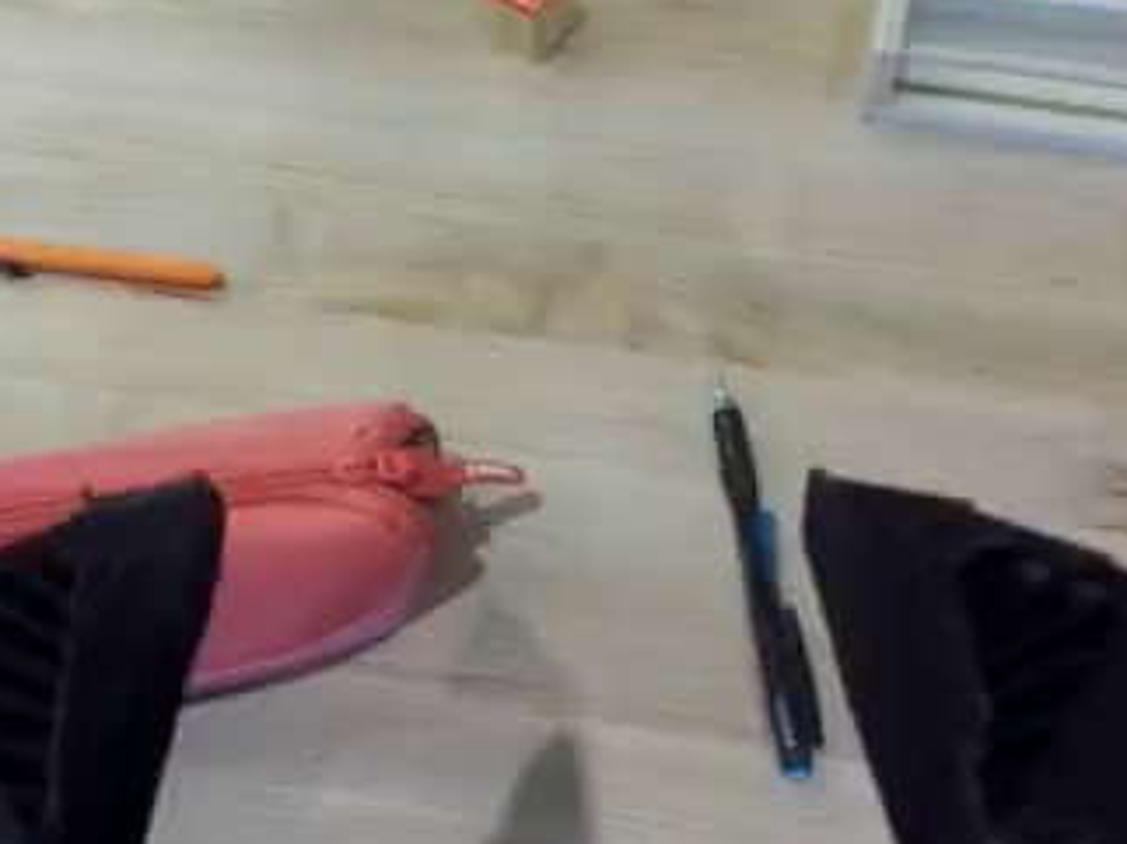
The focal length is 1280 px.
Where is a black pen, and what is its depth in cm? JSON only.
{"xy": [789, 677], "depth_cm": 41.9}
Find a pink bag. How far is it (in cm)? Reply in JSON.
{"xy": [330, 474], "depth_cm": 38.8}
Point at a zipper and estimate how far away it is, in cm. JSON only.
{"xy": [400, 478], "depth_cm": 39.2}
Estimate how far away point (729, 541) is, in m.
0.448
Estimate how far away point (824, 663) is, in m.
0.428
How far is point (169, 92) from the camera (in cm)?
55.6
